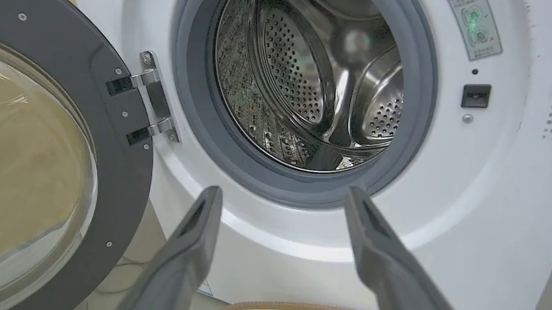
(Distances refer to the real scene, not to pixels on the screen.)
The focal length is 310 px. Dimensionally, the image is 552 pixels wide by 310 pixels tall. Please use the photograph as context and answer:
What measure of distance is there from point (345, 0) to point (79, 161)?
0.551 meters

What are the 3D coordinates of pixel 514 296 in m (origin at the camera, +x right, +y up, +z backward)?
(0.272, -0.161, -0.331)

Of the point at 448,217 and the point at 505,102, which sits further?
the point at 448,217

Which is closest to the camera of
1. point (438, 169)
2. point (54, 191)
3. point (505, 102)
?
point (505, 102)

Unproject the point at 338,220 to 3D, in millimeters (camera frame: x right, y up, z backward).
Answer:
(87, -92, -425)

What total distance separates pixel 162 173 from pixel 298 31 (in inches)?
16.99

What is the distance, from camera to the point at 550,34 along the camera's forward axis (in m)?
0.228

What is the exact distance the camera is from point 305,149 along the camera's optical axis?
2.532ft

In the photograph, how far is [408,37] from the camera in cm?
28.8

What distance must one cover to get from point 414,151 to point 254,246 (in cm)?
30.0

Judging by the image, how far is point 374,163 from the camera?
36.7 cm

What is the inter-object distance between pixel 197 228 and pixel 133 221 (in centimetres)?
45.1

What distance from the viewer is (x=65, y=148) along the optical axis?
392 millimetres

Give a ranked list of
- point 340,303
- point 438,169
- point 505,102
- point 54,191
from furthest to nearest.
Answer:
1. point 340,303
2. point 54,191
3. point 438,169
4. point 505,102

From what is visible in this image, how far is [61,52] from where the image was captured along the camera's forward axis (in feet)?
1.189

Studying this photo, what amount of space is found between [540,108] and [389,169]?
14.7cm

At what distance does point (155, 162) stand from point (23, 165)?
0.648 feet

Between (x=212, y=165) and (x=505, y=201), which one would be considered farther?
(x=212, y=165)

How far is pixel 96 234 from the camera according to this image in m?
0.440

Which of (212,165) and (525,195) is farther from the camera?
(212,165)

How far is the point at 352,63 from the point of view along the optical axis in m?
0.701

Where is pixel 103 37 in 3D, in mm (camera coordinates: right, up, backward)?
(-217, 148, -395)

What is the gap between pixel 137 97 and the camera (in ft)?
1.454
